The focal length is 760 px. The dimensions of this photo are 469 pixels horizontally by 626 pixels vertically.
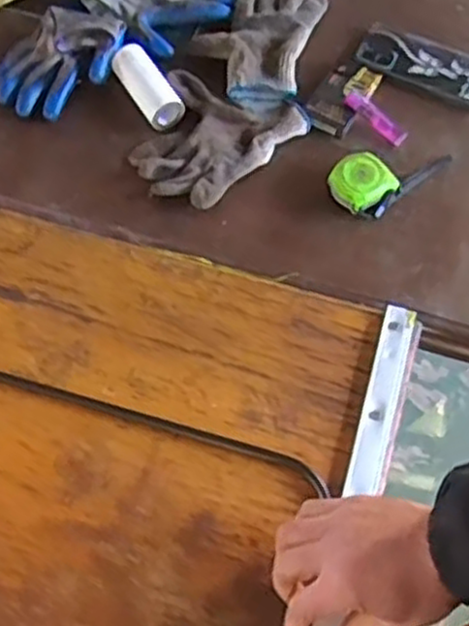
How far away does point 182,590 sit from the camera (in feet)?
2.066

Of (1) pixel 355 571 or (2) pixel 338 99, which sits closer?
(1) pixel 355 571

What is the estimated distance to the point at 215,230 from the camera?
78.6cm

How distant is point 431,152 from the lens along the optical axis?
2.721 ft

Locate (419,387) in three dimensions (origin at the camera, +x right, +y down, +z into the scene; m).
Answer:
(0.366, 0.148, 1.513)

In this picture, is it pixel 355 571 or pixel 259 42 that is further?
pixel 259 42

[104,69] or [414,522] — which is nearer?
[414,522]

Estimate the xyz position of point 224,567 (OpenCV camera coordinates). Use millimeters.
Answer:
(-9, 215, 638)

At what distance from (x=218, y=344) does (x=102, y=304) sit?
123 mm

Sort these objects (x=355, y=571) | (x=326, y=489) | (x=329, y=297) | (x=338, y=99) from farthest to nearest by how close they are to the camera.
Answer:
(x=338, y=99)
(x=329, y=297)
(x=326, y=489)
(x=355, y=571)

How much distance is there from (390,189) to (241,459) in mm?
317

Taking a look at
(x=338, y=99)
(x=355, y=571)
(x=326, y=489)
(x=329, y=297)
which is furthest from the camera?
(x=338, y=99)

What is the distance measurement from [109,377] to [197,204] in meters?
0.203

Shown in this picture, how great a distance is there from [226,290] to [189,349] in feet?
0.242

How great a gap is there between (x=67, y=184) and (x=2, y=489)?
12.92 inches

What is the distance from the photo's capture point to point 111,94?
0.867 m

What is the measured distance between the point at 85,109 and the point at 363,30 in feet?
1.103

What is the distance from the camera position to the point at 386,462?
67.0 cm

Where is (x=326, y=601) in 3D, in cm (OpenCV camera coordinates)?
(6.7, 21.2, 55.8)

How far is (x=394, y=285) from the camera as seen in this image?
758 mm

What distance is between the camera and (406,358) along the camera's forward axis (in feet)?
2.325

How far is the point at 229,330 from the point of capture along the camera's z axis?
73.6 cm

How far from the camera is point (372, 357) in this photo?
0.728 meters
